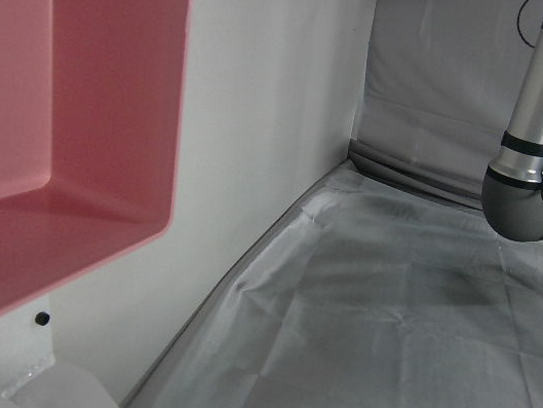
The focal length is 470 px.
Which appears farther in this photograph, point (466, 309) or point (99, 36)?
point (466, 309)

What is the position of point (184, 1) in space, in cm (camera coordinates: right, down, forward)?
(-5.3, -12.4, 29.4)

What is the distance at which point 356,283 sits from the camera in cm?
86.3

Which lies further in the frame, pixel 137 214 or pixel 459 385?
pixel 459 385

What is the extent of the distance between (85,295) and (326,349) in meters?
0.39

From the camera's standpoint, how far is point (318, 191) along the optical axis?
3.639 feet

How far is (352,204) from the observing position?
3.729ft

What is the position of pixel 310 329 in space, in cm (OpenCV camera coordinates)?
(6.1, 19.5, 73.4)

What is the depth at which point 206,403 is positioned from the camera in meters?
0.59

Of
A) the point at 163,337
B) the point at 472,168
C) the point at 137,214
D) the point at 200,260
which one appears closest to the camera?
the point at 137,214

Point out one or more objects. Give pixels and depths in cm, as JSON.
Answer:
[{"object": "basket wall", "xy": [85, 116], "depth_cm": 33.9}]

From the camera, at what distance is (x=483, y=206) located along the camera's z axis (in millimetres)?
837

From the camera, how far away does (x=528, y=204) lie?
774mm

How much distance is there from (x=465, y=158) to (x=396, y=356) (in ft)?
2.41

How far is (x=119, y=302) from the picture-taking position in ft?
1.62

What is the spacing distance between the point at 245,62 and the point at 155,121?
1.063ft

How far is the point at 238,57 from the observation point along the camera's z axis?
595mm

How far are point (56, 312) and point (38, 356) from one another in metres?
0.04
